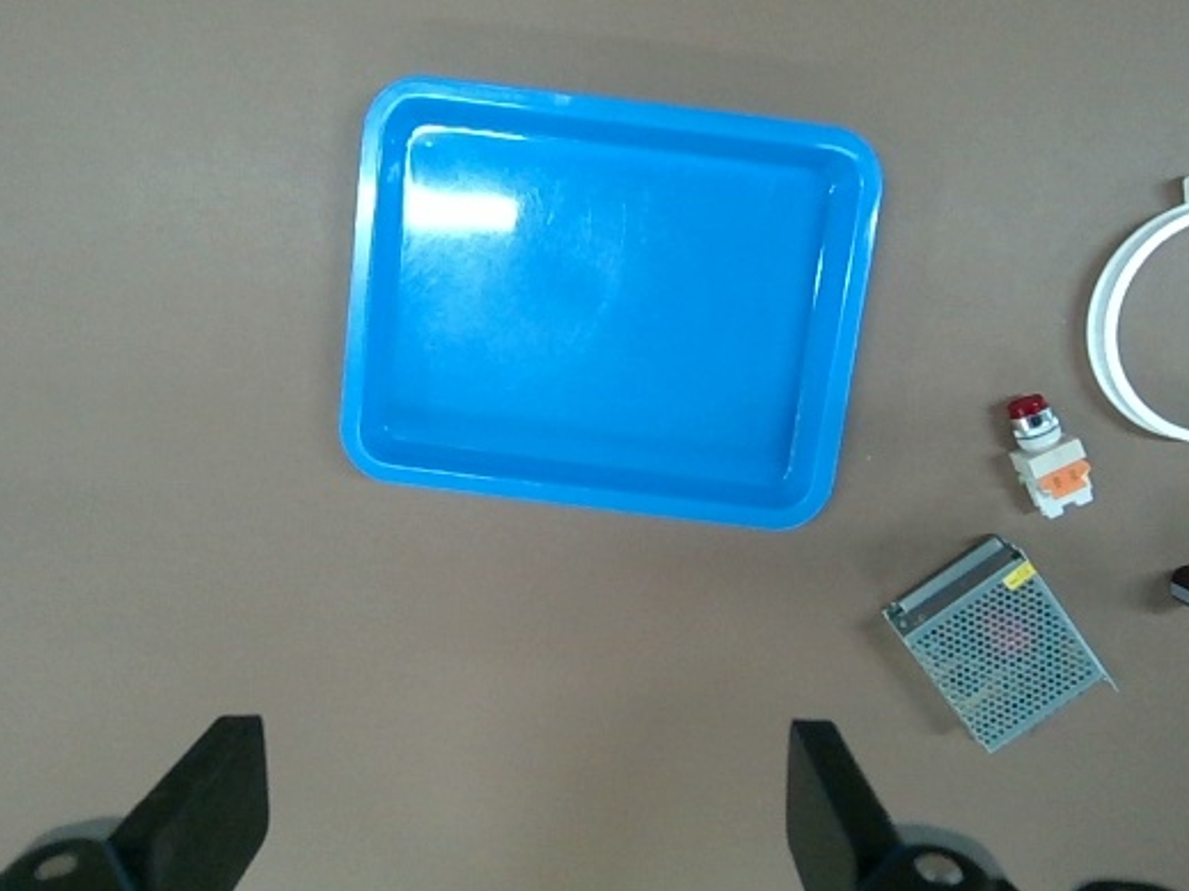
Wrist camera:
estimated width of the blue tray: 329 mm
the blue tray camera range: 603 mm
